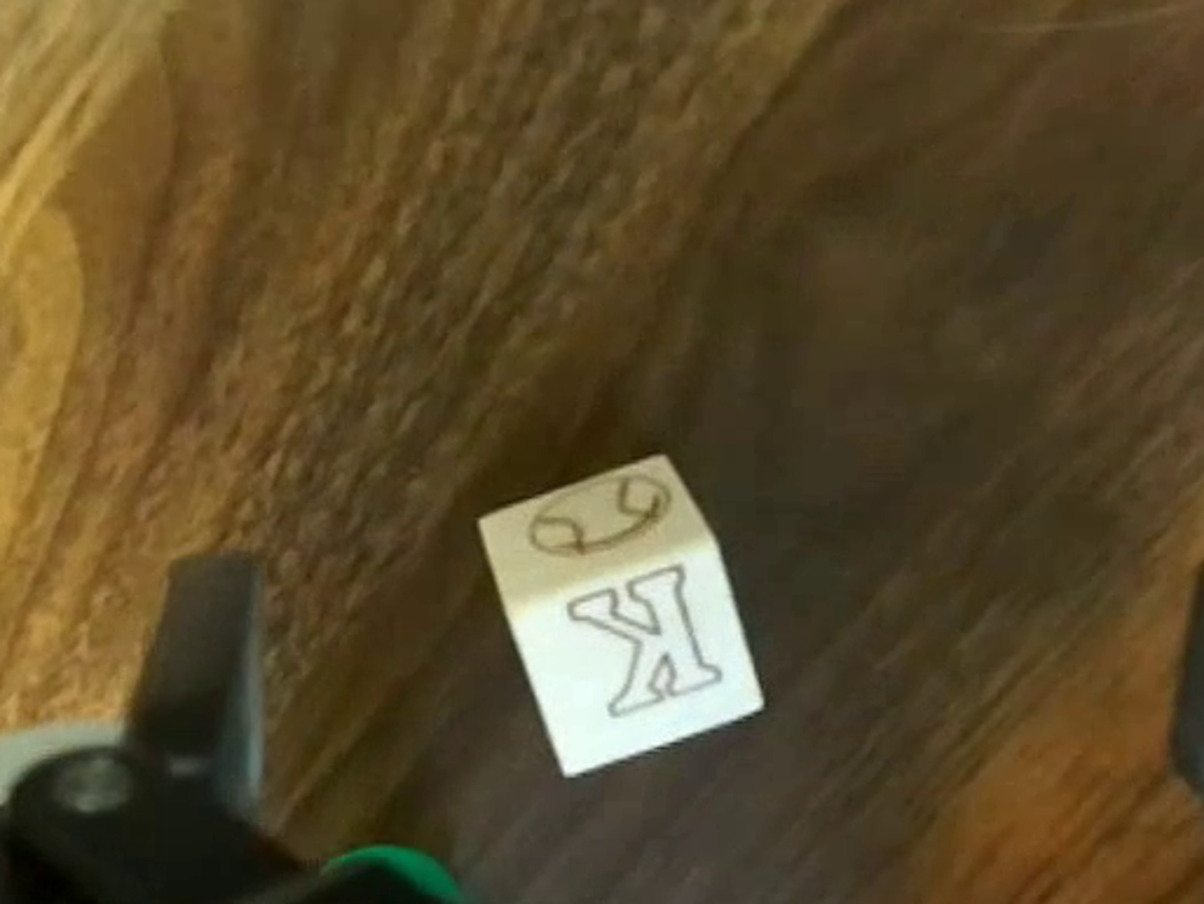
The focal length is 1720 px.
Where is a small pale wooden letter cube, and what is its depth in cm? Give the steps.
Position in the image: (621, 617)
Edges: (578, 483), (668, 745)
Size in the image = √((668 - 578)² + (745 - 483)²) = 277 px
Real size ≈ 4.0 cm
Depth = focal length · real size / size in the image = 1720 · 4.0 / 277 = 24.8 cm
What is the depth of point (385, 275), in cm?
24.6
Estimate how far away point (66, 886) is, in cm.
10.7
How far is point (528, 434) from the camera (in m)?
0.257
